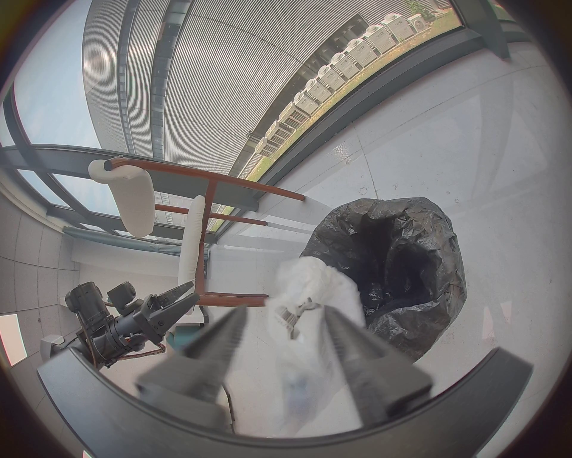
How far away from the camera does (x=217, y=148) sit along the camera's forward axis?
68.6 centimetres

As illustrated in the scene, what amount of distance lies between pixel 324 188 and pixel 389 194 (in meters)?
0.256

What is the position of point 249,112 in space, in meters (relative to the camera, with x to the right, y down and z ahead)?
(-0.144, -0.468, 0.523)

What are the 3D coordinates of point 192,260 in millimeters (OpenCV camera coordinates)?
(-227, 75, 337)

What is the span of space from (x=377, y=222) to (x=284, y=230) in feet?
1.878

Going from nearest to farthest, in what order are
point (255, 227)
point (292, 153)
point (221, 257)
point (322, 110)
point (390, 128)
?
point (390, 128) < point (322, 110) < point (292, 153) < point (255, 227) < point (221, 257)

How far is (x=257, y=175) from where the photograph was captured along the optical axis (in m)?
0.923

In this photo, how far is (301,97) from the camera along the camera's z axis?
0.465 metres

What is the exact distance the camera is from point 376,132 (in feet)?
1.337

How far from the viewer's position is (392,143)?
14.32 inches

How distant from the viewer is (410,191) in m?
0.320

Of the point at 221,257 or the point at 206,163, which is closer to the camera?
the point at 206,163

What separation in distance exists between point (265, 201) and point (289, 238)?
36.6cm

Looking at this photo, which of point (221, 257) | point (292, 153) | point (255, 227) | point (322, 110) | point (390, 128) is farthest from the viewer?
point (221, 257)

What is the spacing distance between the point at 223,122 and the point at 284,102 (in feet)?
0.882

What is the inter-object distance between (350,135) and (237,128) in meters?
0.471

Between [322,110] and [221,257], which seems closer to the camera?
[322,110]

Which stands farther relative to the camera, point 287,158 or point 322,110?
point 287,158

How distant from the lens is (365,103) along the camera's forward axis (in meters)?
0.394

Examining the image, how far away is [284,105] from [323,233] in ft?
1.802

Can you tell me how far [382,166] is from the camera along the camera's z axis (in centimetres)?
38.8

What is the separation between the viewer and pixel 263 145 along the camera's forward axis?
0.697m

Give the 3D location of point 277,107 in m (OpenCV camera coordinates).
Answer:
(-0.031, -0.480, 0.513)
